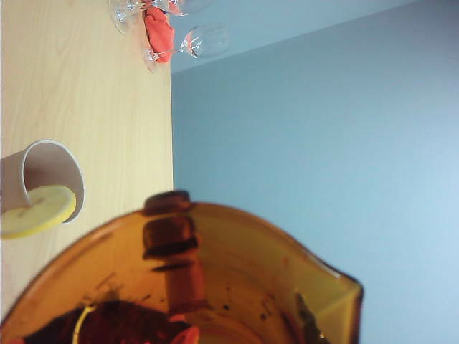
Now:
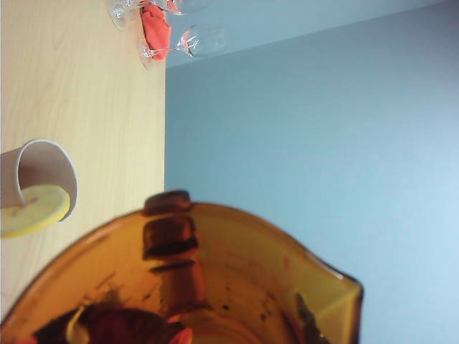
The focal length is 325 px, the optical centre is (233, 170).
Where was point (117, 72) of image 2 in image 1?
[121, 75]
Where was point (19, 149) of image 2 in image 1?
[24, 151]
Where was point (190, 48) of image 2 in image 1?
[193, 49]
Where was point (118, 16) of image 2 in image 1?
[121, 20]
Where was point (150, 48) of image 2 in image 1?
[155, 51]
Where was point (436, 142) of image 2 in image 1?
[448, 135]
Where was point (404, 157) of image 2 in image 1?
[415, 151]
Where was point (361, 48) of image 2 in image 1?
[367, 42]
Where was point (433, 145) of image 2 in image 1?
[445, 137]
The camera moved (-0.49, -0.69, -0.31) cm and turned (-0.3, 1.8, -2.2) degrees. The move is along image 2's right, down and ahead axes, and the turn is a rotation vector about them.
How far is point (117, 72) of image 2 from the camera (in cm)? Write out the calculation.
Match in image 1: (121, 75)
Lens distortion: small
With the camera's turn undone = (121, 75) rotated by (0.3, -1.8, 2.2) degrees = (113, 68)
Disparity in x = 113 - 117 = -4 px, too small to triangulate
Depth by eye: about 64.7 cm
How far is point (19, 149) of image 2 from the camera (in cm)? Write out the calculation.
Match in image 1: (24, 151)
Lens distortion: small
With the camera's turn undone = (24, 151) rotated by (0.3, -1.8, 2.2) degrees = (10, 140)
Disparity in x = 10 - 19 = -9 px, too small to triangulate
Depth by eye: about 26.4 cm
